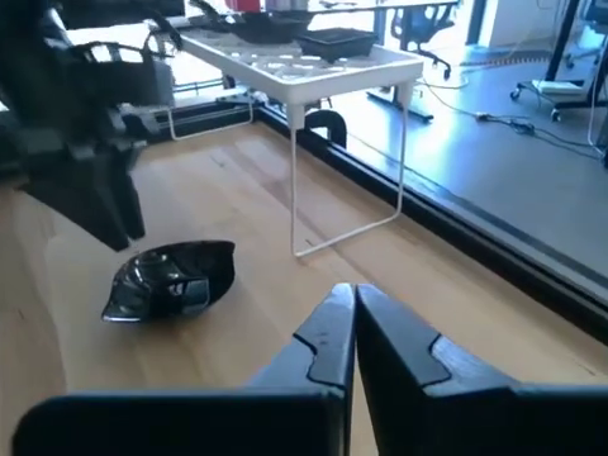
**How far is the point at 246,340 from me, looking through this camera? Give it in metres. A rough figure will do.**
Depth: 0.29 metres.

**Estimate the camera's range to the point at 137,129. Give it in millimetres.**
It's roughly 353 millimetres from the lens.

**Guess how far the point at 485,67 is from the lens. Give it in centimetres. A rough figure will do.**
The camera is 409 centimetres from the point at 485,67.

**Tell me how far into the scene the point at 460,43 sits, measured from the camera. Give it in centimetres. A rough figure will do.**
Its depth is about 416 centimetres.

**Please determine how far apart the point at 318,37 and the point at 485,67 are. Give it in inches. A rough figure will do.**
173 inches or so.

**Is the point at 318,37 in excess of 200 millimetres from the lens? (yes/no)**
yes

